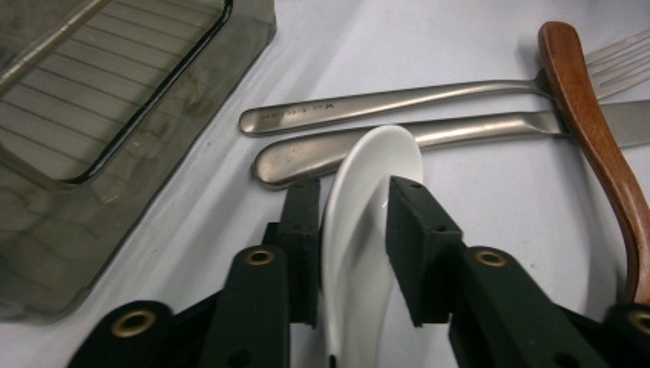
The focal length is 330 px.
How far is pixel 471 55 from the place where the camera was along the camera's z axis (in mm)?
157

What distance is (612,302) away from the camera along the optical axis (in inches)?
4.21

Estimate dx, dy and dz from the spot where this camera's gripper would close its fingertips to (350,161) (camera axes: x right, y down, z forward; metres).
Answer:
(-0.003, -0.013, -0.027)

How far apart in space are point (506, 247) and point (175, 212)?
0.117 m

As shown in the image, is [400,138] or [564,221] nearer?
[400,138]

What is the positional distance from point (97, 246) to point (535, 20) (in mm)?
217

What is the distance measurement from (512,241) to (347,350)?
72 mm

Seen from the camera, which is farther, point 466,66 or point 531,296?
point 466,66

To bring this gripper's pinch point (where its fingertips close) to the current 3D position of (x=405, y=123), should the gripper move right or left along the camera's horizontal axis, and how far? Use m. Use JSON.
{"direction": "right", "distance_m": 0.022}

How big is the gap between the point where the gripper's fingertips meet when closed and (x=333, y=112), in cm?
4.3

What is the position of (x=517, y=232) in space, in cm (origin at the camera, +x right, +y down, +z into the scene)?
(6.8, 1.7, 11.7)

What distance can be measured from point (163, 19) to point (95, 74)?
4.3cm

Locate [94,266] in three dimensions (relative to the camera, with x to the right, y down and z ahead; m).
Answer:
(-0.072, 0.026, 0.103)

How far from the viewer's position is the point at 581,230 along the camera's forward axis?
0.386 ft

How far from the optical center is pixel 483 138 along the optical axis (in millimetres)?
131

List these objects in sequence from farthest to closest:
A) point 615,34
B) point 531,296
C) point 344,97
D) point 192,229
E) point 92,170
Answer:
point 615,34
point 344,97
point 192,229
point 92,170
point 531,296

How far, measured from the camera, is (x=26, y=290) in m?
0.086

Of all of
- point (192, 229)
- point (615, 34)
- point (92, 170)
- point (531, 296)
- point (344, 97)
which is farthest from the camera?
point (615, 34)

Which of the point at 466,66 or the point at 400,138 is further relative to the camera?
the point at 466,66

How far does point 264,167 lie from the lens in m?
0.123

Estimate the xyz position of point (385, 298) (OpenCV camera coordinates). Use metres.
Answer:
(0.017, 0.032, 0.094)

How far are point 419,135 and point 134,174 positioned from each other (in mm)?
101

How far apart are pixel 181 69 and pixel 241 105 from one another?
0.035 metres

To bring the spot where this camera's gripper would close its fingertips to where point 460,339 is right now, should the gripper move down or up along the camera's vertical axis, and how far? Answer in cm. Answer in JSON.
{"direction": "down", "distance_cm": 2.4}

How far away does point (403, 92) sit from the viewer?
0.452ft

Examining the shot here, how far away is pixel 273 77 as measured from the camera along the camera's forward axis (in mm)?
149

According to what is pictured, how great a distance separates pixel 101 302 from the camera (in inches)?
4.12
